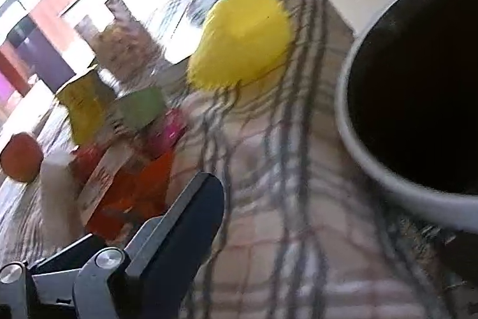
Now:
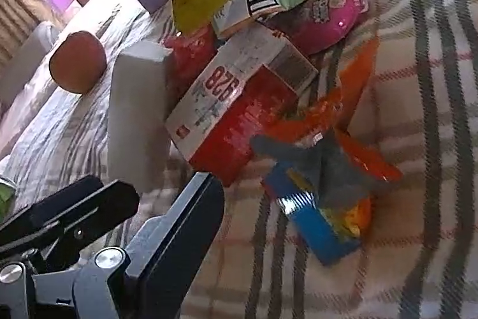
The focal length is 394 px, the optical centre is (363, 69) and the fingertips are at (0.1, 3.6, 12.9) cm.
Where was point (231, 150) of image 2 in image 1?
[113, 220]
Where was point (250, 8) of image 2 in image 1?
[115, 130]
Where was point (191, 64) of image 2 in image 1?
[89, 164]
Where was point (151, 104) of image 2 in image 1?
[65, 193]
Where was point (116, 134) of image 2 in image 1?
[47, 216]
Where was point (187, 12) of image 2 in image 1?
[79, 134]
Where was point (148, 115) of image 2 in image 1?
[64, 199]
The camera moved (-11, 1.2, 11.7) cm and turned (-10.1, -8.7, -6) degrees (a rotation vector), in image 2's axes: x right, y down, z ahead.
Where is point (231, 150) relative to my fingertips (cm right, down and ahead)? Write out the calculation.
Same point in image 1: (113, 220)
Lens distortion: too large to triangulate
Depth by eye ≈ 19.4 cm
Right of the camera ≈ -6.9 cm
Down from the camera ≈ 4.2 cm
Offset = (right, down, depth) - fingertips = (-6.9, 4.2, 19.4) - (0.1, 3.6, 12.9) = (-7.0, 0.6, 6.5) cm
Would closing now pinch that exact spot? no
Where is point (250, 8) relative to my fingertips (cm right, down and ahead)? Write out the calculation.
Same point in image 1: (115, 130)
Lens distortion: too large to triangulate
Depth by eye ≈ 20.7 cm
Right of the camera ≈ -6.1 cm
Down from the camera ≈ -3.3 cm
Offset = (right, down, depth) - fingertips = (-6.1, -3.3, 20.7) - (0.1, 3.6, 12.9) = (-6.2, -6.9, 7.8) cm
Would closing now pinch that exact spot? no
